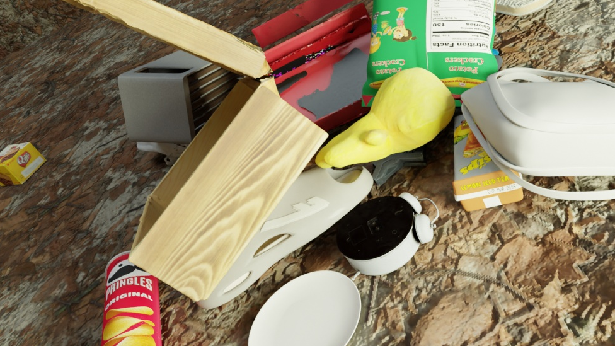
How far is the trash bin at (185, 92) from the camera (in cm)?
103.1
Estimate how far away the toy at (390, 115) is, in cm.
73.0
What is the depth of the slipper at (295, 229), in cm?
72.0
